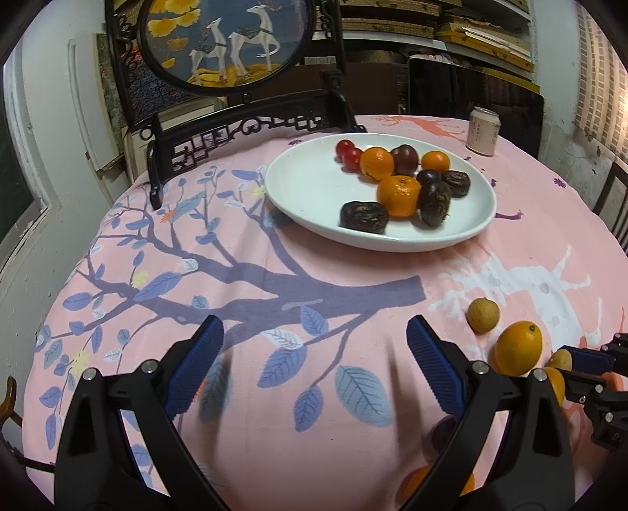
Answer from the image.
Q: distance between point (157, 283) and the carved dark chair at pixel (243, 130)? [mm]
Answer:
305 millimetres
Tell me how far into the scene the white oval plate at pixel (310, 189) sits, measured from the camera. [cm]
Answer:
27.0 centimetres
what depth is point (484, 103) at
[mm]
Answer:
1376 millimetres
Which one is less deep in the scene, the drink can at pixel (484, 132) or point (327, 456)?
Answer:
point (327, 456)
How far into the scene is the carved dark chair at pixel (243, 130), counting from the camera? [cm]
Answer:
37.6 centimetres
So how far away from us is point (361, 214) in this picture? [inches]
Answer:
7.4 inches
